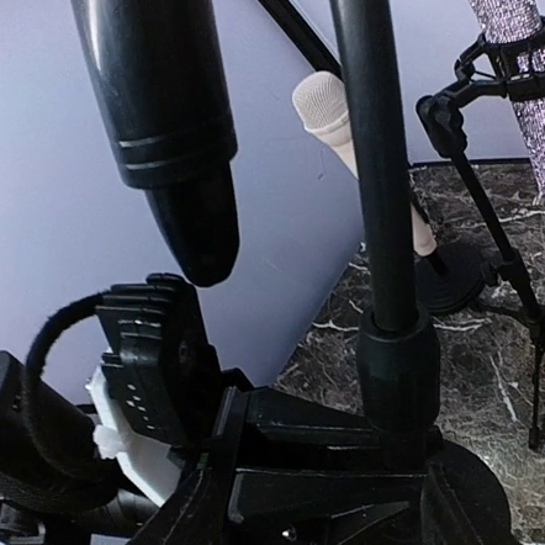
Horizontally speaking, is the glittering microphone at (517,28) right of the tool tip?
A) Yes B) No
A)
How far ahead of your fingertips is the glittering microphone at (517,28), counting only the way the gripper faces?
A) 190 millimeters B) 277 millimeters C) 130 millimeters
A)
